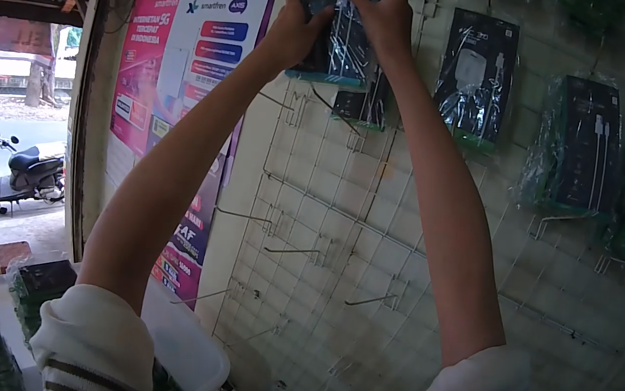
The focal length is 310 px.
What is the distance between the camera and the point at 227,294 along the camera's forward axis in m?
0.785

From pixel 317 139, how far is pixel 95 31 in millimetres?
1122

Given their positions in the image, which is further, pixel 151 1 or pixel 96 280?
pixel 151 1

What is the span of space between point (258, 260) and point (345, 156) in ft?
1.078

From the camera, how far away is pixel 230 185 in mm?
739

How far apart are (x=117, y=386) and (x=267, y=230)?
565mm

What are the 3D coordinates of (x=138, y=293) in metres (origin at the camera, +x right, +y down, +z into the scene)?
(-0.128, 0.081, 0.199)

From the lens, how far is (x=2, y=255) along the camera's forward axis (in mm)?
1237

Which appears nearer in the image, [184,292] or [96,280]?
[96,280]

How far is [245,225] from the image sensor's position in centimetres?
72.6

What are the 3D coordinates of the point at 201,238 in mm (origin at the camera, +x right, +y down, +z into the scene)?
(-313, 128, 829)

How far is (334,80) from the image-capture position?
32.1 centimetres

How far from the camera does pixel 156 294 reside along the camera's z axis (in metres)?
0.773

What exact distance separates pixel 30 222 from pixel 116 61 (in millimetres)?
2649

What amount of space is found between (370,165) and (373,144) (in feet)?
0.125

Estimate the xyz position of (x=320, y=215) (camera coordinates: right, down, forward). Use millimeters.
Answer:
(17, 41, 618)

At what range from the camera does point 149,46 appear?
0.896 m

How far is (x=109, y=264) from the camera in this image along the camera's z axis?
17.3 cm

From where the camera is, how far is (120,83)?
3.413ft

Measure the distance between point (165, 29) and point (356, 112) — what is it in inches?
30.67
